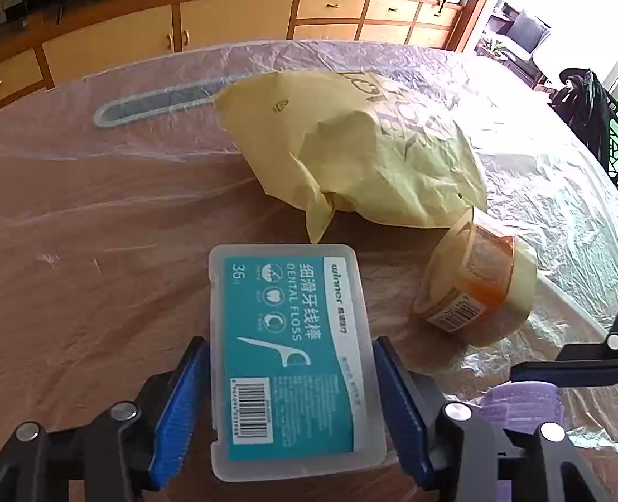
Q: Point (294, 319) or point (376, 320): which one is farther away from the camera?
A. point (294, 319) B. point (376, 320)
A: B
Q: Work out how far point (235, 474) is from the camera's viewpoint.
A. 5.5 centimeters B. 8.0 centimeters
A: B
Q: For this image, determine the depth of point (234, 390).
A. 15.9 centimeters B. 27.5 centimeters C. 9.2 centimeters
A: C
Q: distance camera point (288, 469)
A. 5.2 centimeters B. 3.3 centimeters C. 2.0 centimeters D. 8.3 centimeters
A: D
Q: camera to point (508, 47) distance pls
A. 219.7 centimeters B. 362.8 centimeters
A: A
Q: In the actual world, point (288, 469) is how far from point (376, 320)?
A. 11.3 centimeters B. 7.9 centimeters
A: B
Q: In this photo, does point (364, 6) lie less than 120 centimeters from the point the shot was taken from?
A. Yes B. No
A: B
Q: Now find how far point (294, 319) is from point (235, 474).
A. 10.3 centimeters B. 5.2 centimeters C. 2.6 centimeters D. 1.3 centimeters
A: B
